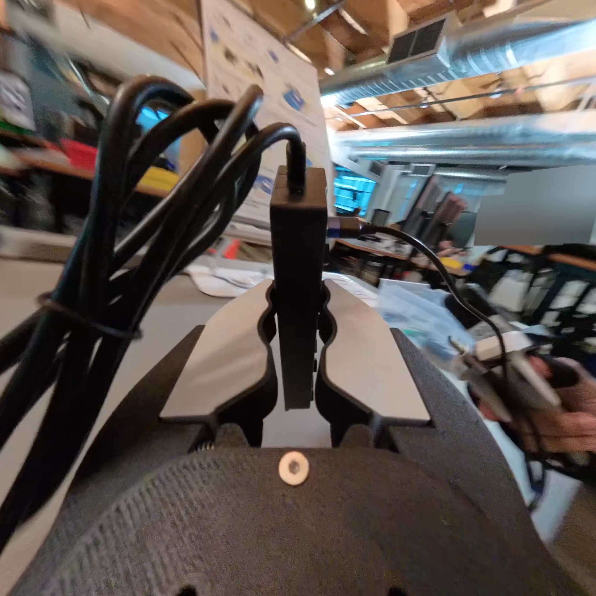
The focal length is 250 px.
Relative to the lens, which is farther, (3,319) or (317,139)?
(317,139)

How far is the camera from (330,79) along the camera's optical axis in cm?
375.9

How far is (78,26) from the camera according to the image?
15.206ft

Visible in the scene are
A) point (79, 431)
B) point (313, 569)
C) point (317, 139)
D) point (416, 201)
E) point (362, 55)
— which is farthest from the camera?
point (362, 55)

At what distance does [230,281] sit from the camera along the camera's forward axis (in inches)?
22.00

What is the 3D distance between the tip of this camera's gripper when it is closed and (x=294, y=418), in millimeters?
181

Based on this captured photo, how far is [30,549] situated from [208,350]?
0.17 m

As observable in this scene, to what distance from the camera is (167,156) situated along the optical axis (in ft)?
7.69

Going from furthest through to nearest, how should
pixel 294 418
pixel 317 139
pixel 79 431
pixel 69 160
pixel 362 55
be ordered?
pixel 362 55
pixel 69 160
pixel 317 139
pixel 294 418
pixel 79 431

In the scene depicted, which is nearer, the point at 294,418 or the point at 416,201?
the point at 294,418

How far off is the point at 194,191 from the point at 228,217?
0.076ft

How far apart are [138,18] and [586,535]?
825.2cm

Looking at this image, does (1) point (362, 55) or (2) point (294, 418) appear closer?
(2) point (294, 418)

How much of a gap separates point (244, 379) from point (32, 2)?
7.50 m

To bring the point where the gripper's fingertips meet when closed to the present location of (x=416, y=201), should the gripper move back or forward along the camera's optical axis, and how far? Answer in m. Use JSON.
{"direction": "forward", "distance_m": 1.009}

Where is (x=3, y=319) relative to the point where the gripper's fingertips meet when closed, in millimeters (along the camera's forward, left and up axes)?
(131, 323, -32)

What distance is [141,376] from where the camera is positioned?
258mm

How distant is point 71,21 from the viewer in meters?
4.57

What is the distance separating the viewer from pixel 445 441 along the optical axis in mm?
58

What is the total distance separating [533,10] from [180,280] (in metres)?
3.27

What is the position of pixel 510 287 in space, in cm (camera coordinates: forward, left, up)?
(420.1, -356.5, 17.5)

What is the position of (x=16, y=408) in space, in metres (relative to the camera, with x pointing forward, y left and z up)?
(0.052, 0.058, -0.023)

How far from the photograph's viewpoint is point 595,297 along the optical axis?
2.44 meters

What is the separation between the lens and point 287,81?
0.54m

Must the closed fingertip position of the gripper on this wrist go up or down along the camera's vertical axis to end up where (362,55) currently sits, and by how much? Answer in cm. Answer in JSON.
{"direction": "up", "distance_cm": 397.3}

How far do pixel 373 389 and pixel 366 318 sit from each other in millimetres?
33

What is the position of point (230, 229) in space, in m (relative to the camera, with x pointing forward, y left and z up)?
(0.421, 0.113, 0.115)
